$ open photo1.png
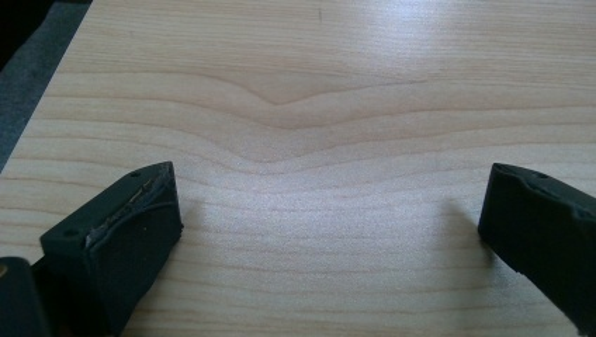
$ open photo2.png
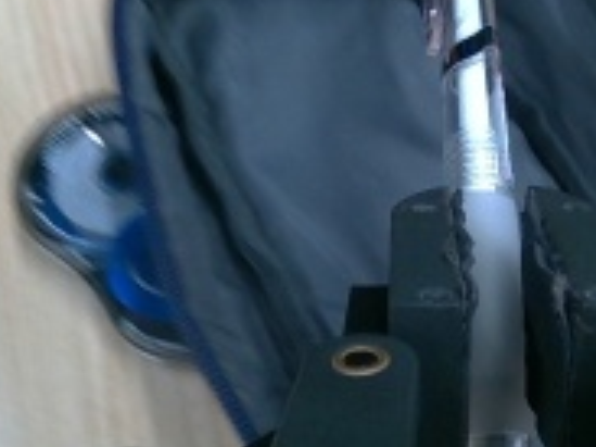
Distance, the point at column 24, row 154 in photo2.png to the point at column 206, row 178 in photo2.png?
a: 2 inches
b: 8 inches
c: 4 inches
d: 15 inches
a

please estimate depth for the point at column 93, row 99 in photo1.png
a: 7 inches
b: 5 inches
b

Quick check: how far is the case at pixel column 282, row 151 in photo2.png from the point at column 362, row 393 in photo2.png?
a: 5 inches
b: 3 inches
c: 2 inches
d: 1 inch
a

